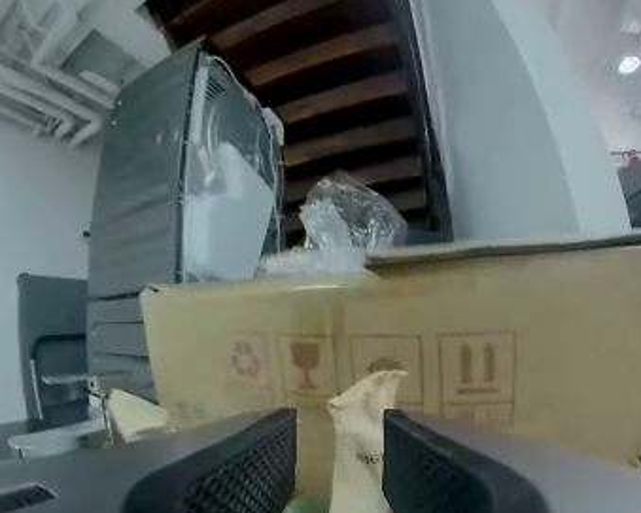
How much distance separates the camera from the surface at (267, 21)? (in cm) Roughly 126.5 cm from the viewpoint.
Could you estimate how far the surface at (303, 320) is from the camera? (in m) Roughly 0.209 m.
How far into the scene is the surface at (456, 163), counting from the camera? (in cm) It's roughly 137.8 cm from the lens.
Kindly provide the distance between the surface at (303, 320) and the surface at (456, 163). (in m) roughly 1.482 m
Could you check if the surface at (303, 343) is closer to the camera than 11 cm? no
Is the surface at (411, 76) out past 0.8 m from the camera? yes
